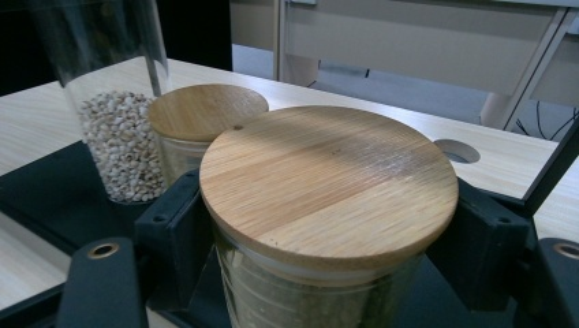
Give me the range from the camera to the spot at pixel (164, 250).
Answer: 2.6 inches
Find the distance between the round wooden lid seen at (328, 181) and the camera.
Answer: 2.9 inches
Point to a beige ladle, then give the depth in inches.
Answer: not visible
